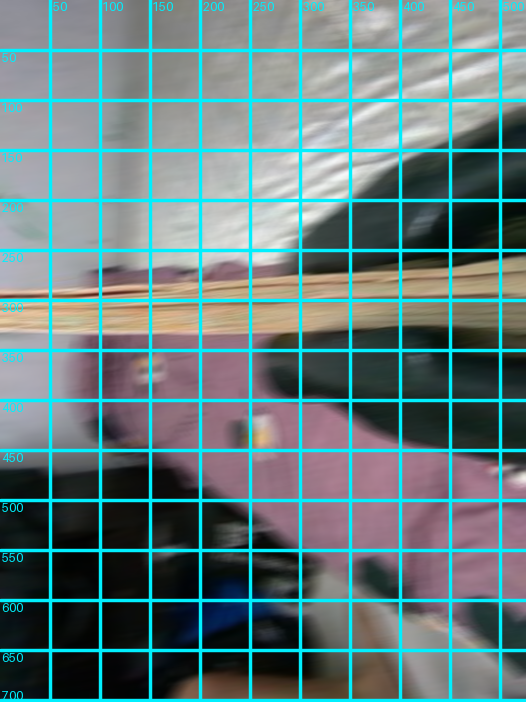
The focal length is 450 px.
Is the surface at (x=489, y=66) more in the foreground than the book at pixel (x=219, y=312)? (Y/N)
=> N
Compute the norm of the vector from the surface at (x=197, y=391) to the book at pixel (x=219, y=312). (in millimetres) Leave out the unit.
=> 833
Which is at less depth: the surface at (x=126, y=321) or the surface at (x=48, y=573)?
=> surface at (x=126, y=321)
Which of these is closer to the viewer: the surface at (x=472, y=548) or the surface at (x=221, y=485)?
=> surface at (x=472, y=548)
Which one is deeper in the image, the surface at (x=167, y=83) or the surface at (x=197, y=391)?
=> surface at (x=167, y=83)
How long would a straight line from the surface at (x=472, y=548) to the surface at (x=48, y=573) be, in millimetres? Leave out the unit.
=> 814
